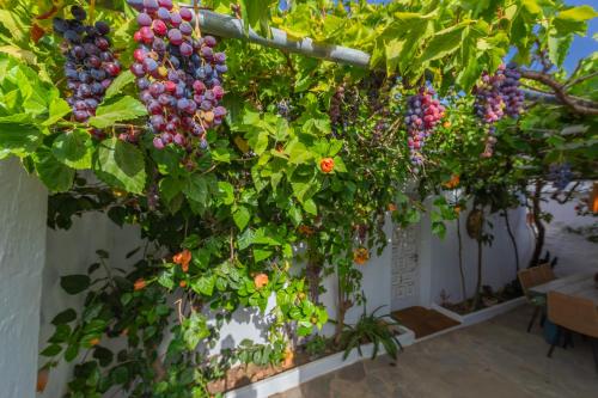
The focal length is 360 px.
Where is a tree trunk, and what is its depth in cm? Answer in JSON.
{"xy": [537, 222], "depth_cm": 394.7}
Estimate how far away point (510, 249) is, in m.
4.106
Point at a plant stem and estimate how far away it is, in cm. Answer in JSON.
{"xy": [461, 262], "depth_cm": 357.0}
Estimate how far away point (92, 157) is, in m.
0.904
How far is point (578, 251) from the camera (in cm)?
449.0
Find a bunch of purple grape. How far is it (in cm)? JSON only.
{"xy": [86, 62], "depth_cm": 86.0}
